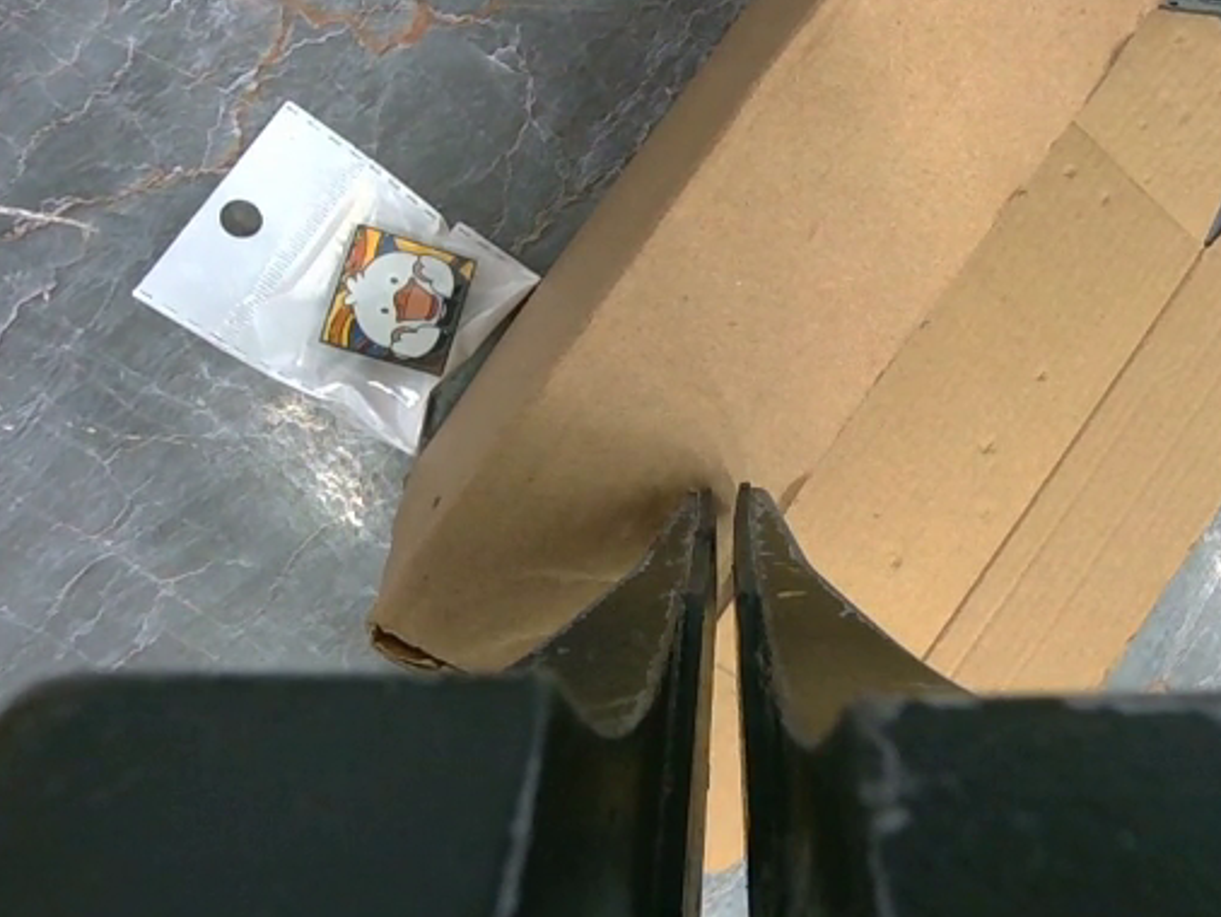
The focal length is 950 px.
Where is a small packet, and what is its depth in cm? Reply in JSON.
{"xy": [312, 269], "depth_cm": 20.4}
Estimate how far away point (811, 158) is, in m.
0.143
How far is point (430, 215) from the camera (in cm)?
21.0
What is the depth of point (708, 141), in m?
0.139
